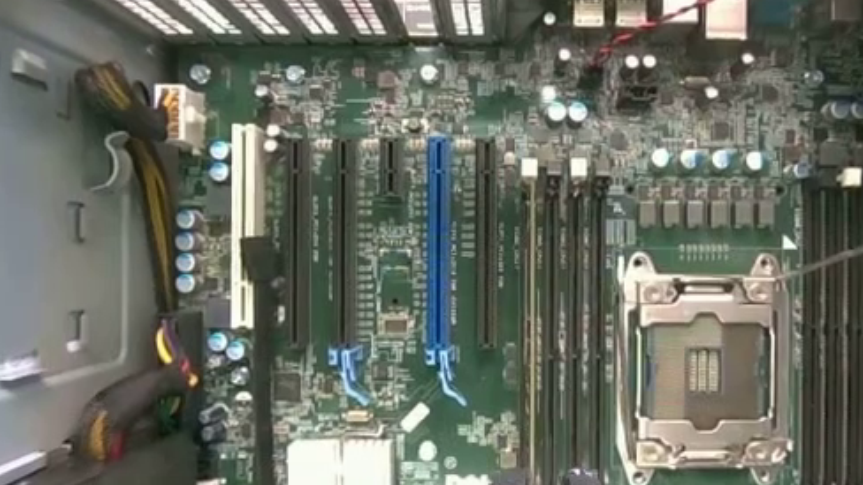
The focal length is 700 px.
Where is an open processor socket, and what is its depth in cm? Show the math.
Location: (699, 367)
Edges: (701, 274), (704, 467)
Apparent size = √((704 - 701)² + (467 - 274)²) = 193 px
True size ≈ 8.4 cm
Distance from the camera = focal length × true size / apparent size = 700 × 8.4 / 193 = 30.5 cm
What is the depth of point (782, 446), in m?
0.305
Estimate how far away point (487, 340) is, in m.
0.301
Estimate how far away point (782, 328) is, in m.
0.305
